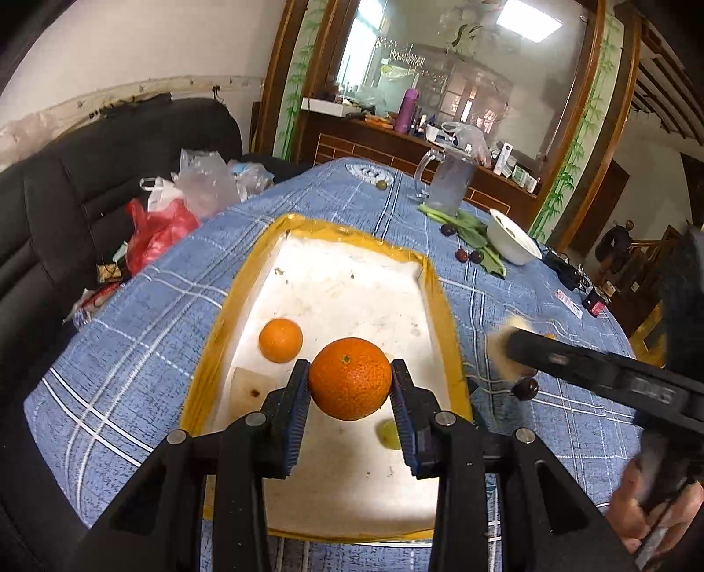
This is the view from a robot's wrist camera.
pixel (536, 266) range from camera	526 mm
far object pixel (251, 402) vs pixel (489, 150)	pixel (489, 150)
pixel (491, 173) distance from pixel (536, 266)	689 mm
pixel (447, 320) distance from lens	249 mm
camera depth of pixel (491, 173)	991 mm
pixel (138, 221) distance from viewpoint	457 mm
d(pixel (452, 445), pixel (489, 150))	1298 mm
